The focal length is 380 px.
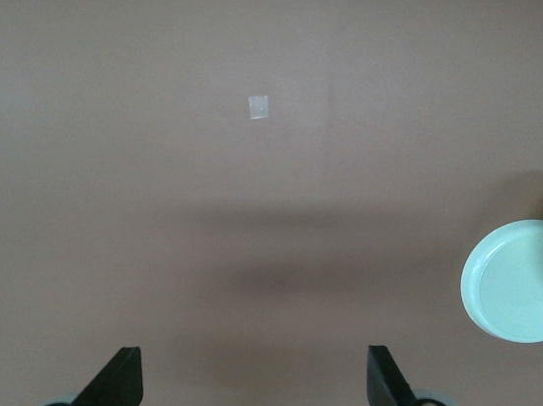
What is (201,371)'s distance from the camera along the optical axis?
0.594 m

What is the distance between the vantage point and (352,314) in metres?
0.560

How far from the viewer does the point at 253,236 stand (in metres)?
0.548

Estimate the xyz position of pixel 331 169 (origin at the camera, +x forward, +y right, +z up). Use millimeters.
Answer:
(523, 82, 46)

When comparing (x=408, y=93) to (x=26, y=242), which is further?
(x=26, y=242)

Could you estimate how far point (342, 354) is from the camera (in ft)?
1.874

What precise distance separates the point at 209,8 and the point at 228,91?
10.6 cm

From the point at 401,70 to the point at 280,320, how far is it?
1.275ft

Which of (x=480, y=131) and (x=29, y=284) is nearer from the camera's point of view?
(x=480, y=131)

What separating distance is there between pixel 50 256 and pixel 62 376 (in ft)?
0.674

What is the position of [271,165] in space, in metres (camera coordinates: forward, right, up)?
(0.528, 0.001, 0.052)

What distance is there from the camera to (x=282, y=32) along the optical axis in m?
0.495

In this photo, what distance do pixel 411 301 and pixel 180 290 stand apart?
34.2cm

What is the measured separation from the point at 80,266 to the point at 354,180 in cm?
42.5

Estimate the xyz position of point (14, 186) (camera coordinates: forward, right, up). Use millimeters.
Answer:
(561, -376, 24)

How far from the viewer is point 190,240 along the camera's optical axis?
55.7 centimetres

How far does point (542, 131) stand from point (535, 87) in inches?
2.30

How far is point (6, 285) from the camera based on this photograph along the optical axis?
1.939ft

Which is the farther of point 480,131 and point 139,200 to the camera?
point 139,200

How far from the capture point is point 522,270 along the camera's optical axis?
51.7cm

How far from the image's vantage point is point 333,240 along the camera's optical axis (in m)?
0.541
